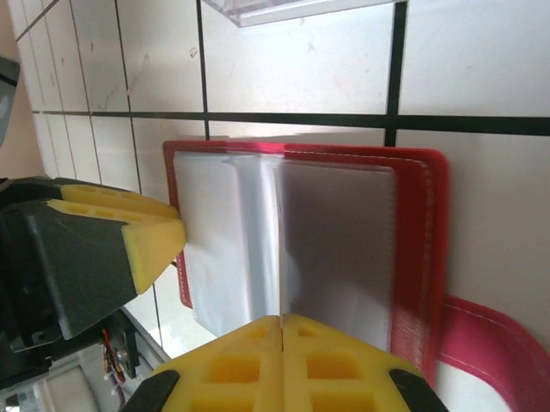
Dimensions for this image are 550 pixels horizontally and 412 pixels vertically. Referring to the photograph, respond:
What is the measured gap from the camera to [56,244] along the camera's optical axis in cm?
13.7

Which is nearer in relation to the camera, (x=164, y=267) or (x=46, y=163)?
(x=164, y=267)

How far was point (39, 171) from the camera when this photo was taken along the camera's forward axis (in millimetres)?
594

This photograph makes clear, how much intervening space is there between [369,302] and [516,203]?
2.00 inches

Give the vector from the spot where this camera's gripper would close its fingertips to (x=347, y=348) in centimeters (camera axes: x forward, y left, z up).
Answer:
(-2.2, -1.3, 0.5)

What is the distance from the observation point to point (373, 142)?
4.05 inches

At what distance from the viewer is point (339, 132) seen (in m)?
0.111

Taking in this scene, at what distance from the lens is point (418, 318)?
99mm

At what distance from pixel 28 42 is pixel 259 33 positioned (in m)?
0.465

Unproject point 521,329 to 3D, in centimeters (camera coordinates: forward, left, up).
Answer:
(8.3, -6.1, -3.0)

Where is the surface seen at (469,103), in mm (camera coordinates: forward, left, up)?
(81, -47, 26)

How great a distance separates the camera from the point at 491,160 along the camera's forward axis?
81 millimetres

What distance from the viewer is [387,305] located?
0.105 metres

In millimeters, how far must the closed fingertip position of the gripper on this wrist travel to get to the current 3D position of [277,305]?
54

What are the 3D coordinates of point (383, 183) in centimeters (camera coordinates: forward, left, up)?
(9.7, -3.1, 0.8)

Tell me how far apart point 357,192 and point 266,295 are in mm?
69

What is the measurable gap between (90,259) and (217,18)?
117 mm

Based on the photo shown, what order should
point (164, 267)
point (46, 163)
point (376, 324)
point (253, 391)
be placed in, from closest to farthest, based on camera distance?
point (253, 391) < point (376, 324) < point (164, 267) < point (46, 163)

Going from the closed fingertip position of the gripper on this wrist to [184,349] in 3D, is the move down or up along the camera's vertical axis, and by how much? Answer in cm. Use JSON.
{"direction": "down", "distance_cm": 7.3}

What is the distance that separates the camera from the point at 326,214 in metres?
0.115

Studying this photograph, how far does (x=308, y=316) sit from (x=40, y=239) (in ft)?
0.363

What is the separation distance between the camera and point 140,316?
327mm

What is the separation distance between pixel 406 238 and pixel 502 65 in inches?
1.87

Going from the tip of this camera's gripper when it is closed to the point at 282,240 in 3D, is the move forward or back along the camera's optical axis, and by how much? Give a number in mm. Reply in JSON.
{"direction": "forward", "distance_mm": 41}

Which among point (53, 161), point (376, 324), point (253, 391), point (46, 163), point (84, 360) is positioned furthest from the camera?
point (84, 360)

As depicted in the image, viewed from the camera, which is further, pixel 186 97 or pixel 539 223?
pixel 186 97

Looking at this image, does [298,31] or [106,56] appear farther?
[106,56]
